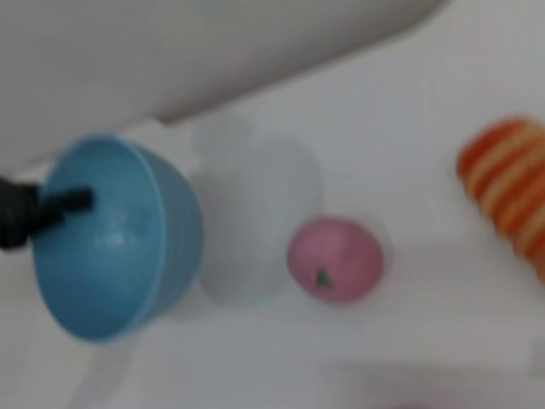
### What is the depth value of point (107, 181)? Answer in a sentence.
The camera's distance to point (107, 181) comes out to 42 cm.

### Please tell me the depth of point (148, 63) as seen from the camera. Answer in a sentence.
Looking through the camera, point (148, 63) is about 53 cm away.

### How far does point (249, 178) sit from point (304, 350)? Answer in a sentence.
The distance of point (304, 350) from point (249, 178) is about 17 cm.

